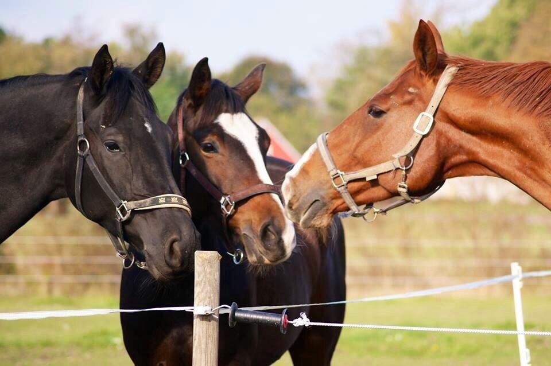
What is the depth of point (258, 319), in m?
5.863
